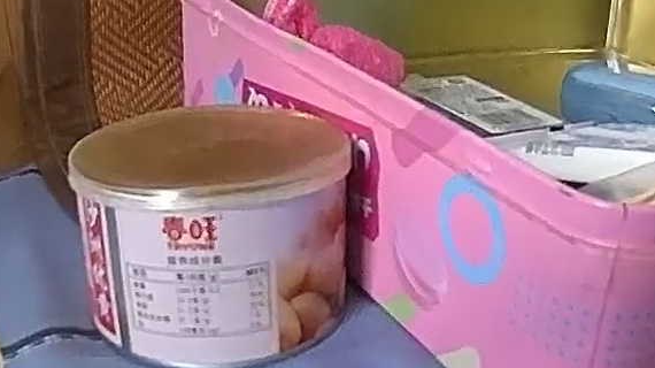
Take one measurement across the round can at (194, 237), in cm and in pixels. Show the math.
Actual size ≈ 7.4 cm
Endpoints: (83, 240), (343, 234)
Size in pixels = √((343 - 83)² + (240 - 234)²) = 260 px
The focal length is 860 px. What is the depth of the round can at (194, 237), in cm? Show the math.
Depth = focal length · actual size / size in pixels = 860 · 7.4 / 260 = 24.5 cm
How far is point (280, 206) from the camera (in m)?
0.23
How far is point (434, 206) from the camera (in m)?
0.23
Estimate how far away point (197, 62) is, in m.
0.38
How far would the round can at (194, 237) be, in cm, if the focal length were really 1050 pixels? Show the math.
Depth = focal length · actual size / size in pixels = 1050 · 7.4 / 260 = 29.9 cm
